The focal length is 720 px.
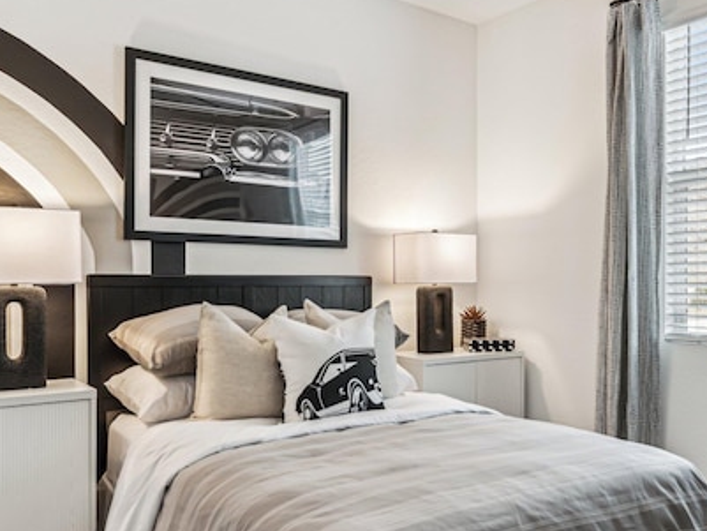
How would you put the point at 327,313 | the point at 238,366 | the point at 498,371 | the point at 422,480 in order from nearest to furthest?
the point at 422,480 < the point at 238,366 < the point at 327,313 < the point at 498,371

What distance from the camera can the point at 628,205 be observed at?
129 inches

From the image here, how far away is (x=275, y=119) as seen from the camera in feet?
11.5

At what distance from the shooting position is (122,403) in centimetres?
291

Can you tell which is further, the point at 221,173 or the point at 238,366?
the point at 221,173

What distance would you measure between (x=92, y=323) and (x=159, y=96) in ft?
3.36

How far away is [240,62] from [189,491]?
2116 millimetres

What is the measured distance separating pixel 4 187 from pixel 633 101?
8.94 ft

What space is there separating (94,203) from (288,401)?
48.2 inches

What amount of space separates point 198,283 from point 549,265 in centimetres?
186

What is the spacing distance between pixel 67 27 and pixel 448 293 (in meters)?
2.21

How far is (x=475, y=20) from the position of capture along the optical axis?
169 inches

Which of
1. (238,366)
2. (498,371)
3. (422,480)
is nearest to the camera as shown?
(422,480)

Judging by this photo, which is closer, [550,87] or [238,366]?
[238,366]

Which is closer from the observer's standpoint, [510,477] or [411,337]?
[510,477]

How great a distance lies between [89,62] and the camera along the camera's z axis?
10.0ft

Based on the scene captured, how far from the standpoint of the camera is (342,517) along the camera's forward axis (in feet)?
5.35

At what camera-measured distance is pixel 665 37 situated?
3.28 meters

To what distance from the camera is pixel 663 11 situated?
328 centimetres

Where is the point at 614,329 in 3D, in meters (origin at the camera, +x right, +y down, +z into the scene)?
(1.22, 0.30, 3.27)

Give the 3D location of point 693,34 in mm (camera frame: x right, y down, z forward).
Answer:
(1552, -1053, 3178)

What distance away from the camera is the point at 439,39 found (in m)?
4.18

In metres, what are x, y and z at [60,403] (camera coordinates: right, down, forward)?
(-1.02, 0.48, 2.57)
